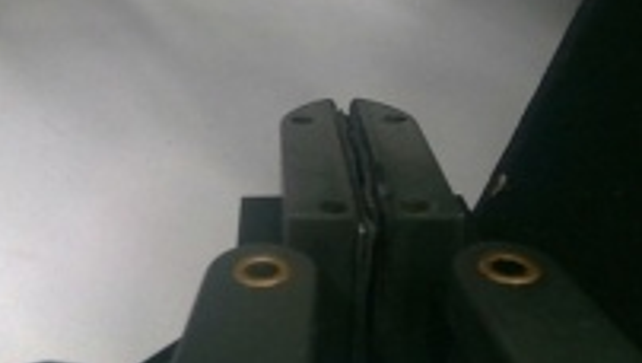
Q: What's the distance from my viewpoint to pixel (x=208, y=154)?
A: 13.3 cm
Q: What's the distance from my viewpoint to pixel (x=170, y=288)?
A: 11.9 cm
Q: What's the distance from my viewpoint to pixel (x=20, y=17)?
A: 14.6 cm
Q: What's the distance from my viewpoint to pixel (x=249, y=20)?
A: 15.0 cm
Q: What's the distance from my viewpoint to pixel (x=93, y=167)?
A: 13.0 cm
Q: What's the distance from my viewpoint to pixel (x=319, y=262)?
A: 7.6 cm
